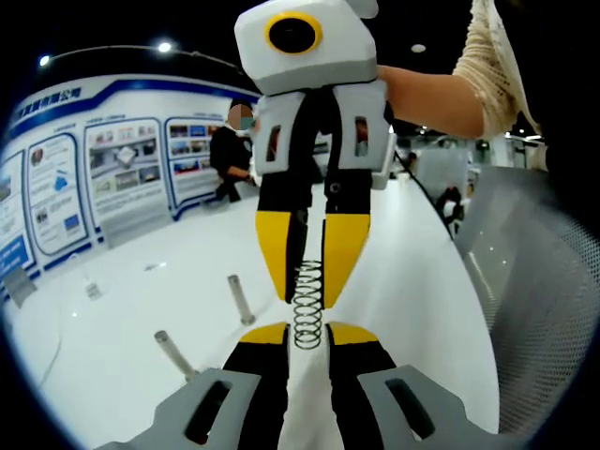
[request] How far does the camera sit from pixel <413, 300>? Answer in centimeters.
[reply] 18.8 cm
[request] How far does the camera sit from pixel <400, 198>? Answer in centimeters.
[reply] 73.5 cm
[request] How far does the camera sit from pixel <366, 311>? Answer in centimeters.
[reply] 19.0 cm
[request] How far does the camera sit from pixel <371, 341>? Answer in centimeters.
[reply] 8.3 cm
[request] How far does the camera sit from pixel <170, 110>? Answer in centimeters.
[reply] 165.2 cm
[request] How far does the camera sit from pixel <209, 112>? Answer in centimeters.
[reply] 216.9 cm
